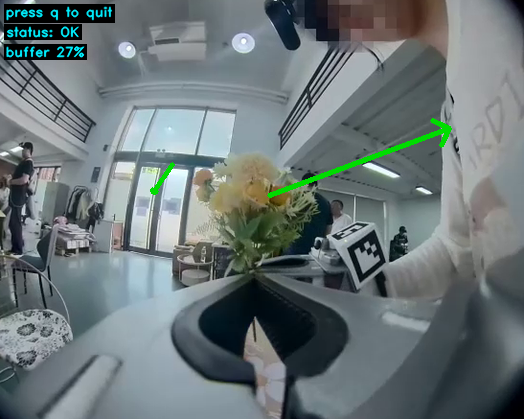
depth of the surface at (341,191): 3.9 m
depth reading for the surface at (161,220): 3.1 m
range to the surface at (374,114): 1.4 m
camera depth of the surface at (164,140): 3.3 m
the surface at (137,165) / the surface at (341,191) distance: 5.8 m
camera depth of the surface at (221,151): 3.5 m
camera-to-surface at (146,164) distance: 3.1 m
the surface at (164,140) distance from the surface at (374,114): 4.6 m
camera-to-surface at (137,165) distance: 3.0 m
